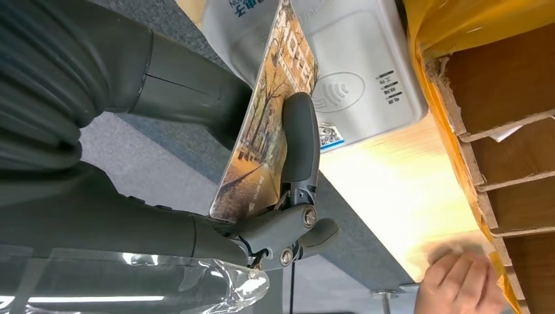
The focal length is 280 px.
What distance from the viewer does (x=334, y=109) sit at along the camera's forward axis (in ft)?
0.595

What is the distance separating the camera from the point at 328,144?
8.08 inches

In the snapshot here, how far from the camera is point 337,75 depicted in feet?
0.537

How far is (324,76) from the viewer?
0.542 feet

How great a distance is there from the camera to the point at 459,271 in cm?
38.9

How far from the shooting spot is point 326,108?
18.1 cm

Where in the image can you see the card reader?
(354, 72)

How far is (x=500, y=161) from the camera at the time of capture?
13.0 centimetres

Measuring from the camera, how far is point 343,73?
0.162m
